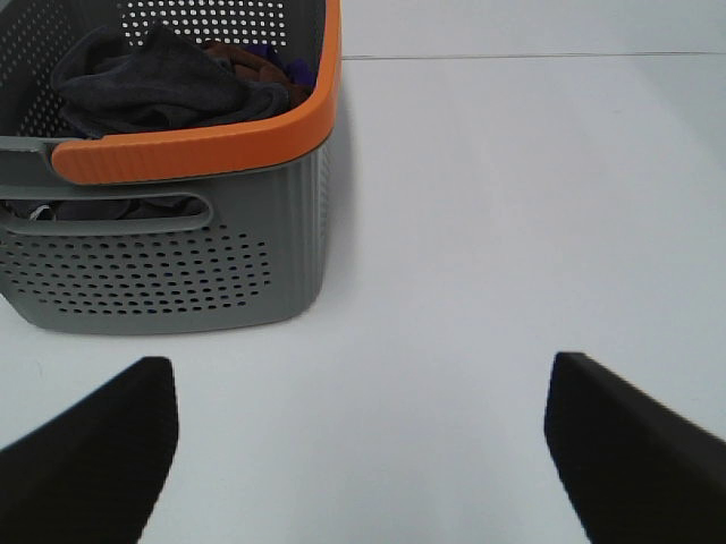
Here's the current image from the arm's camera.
The distance from the camera to the dark charcoal-grey towel near (149, 85) is 44.6 cm.
In this image, the depth of the purple cloth near (259, 50) is roughly 60.6 cm.
The real-world distance between the surface at (339, 477) and the purple cloth near (259, 50) is approximately 44.7 cm.
The real-world distance between the surface at (307, 196) and the surface at (106, 325) is approximately 18.6 cm.
